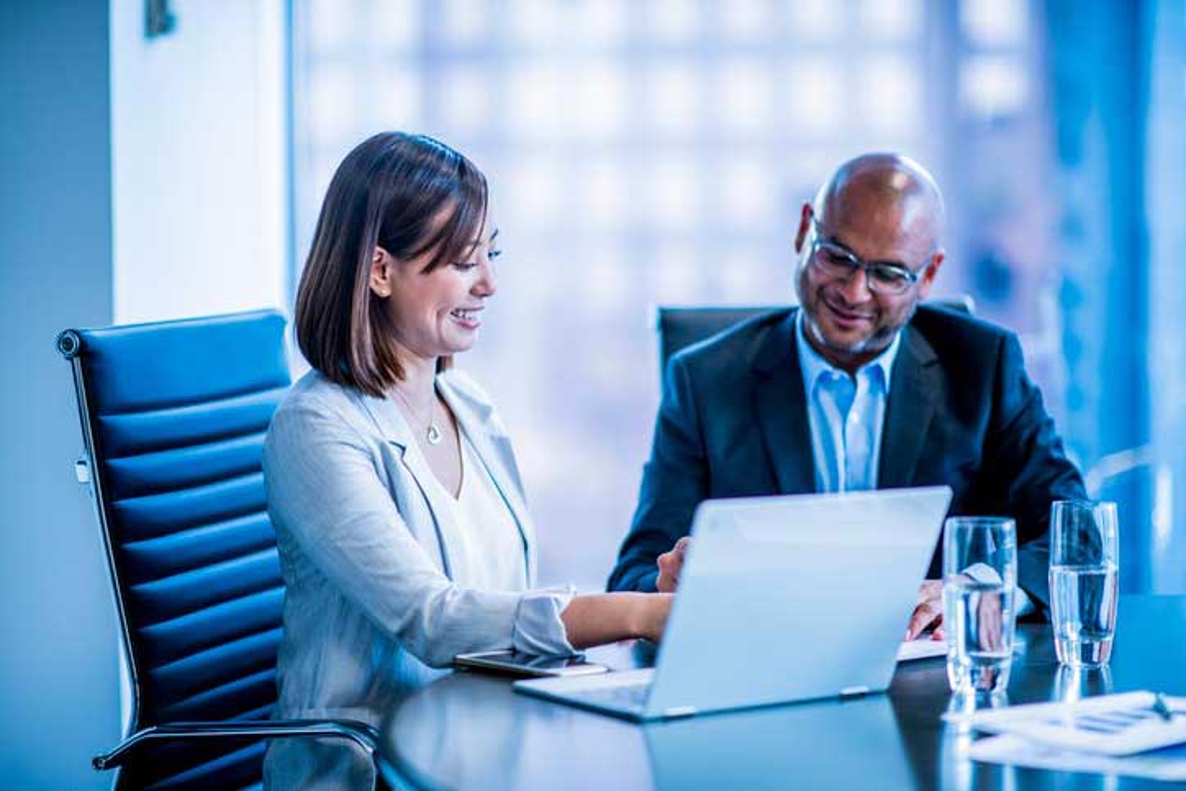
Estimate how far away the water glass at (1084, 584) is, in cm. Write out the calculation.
Edges: (1084, 500), (1084, 668)
Actual span ≈ 15.6 cm
Apparent span = 668 − 500 = 168 px
Focal length ≈ 2910 px
Depth = focal length × actual span / apparent span = 2910 × 15.6 / 168 = 270.2 cm
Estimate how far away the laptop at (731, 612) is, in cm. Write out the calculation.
Edges: (516, 684), (899, 659)
Actual span ≈ 32.9 cm
Apparent span = √((899 − 516)² + (684 − 659)²) = 384 px
Depth = focal length × actual span / apparent span = 2910 × 32.9 / 384 = 249.3 cm
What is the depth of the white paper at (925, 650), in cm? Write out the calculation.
Edges: (898, 652), (947, 646)
Actual span ≈ 4.7 cm
Apparent span = √((947 − 898)² + (652 − 646)²) = 49 px
Depth = focal length × actual span / apparent span = 2910 × 4.7 / 49 = 279.1 cm
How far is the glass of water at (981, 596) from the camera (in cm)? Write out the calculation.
Edges: (981, 516), (981, 695)
Actual span ≈ 15.7 cm
Apparent span = 695 − 516 = 179 px
Depth = focal length × actual span / apparent span = 2910 × 15.7 / 179 = 255.2 cm
